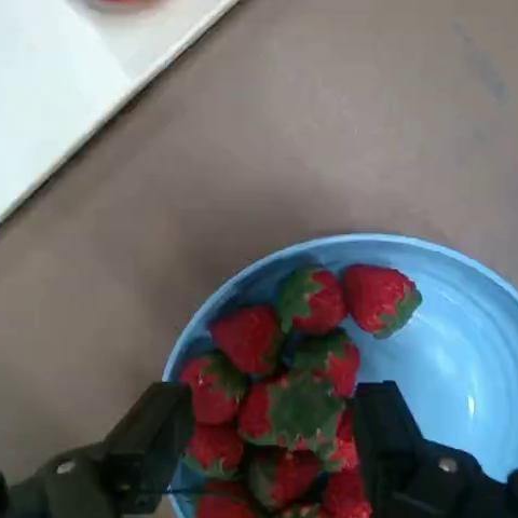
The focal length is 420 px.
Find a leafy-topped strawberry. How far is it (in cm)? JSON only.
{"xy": [311, 307], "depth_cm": 17.7}
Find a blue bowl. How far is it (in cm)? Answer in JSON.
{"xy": [478, 367], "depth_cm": 21.0}
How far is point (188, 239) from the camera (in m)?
0.209
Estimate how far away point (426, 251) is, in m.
0.181
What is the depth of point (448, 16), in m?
0.189
